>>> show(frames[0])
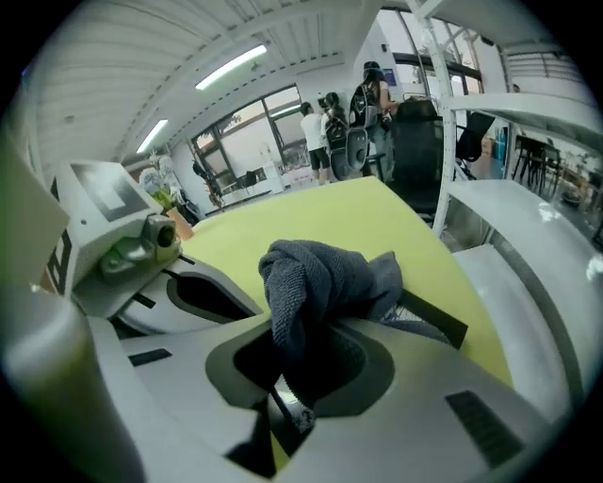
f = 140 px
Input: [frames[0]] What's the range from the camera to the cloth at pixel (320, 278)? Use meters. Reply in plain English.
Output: That's 0.078 meters.
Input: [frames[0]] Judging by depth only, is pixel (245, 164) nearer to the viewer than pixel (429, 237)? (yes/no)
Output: No
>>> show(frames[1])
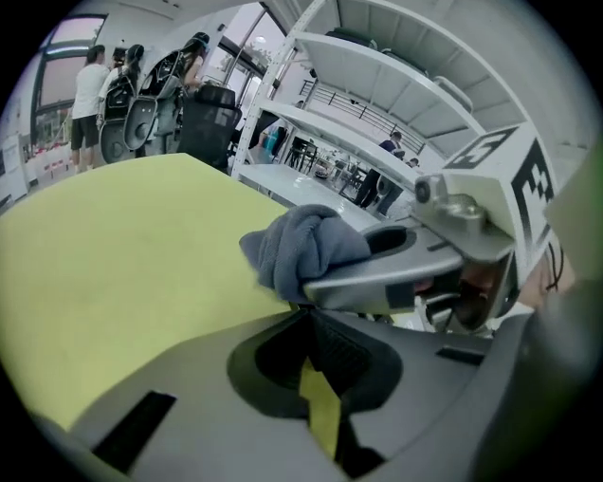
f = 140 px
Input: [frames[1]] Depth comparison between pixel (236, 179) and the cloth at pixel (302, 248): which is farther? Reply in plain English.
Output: Probably pixel (236, 179).
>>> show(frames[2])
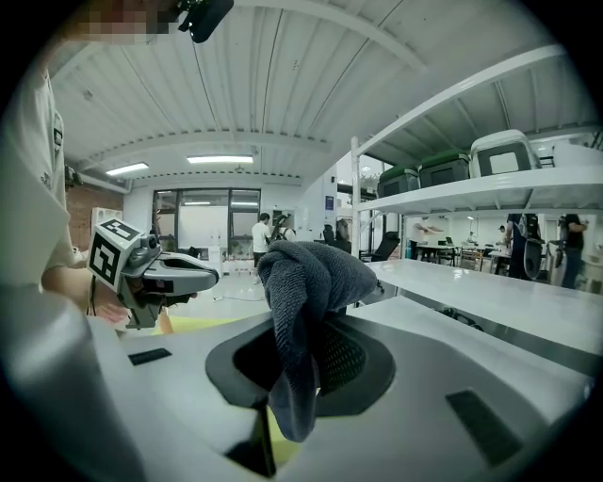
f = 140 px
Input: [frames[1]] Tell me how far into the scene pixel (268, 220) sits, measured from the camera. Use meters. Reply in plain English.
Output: That's 0.236 meters.
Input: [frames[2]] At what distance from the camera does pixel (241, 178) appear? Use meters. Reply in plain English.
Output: Around 3.687 meters.
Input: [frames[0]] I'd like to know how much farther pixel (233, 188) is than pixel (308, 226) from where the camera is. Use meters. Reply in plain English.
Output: Approximately 3.639 meters.
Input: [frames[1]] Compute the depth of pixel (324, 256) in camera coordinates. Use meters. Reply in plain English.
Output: Depth: 0.084 meters.
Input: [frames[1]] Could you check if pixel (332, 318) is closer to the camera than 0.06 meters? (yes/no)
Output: No
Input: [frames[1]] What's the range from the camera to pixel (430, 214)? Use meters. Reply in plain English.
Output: It's roughly 0.080 meters from the lens.
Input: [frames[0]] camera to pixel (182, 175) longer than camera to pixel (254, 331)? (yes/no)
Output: Yes
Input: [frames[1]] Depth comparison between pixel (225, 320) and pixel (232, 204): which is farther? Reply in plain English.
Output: Pixel (232, 204), it's more distant.
